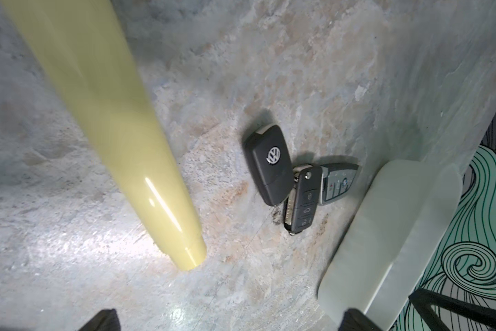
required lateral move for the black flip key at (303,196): right
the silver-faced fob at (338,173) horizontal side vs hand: right
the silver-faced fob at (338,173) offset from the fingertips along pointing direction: 0.155 m
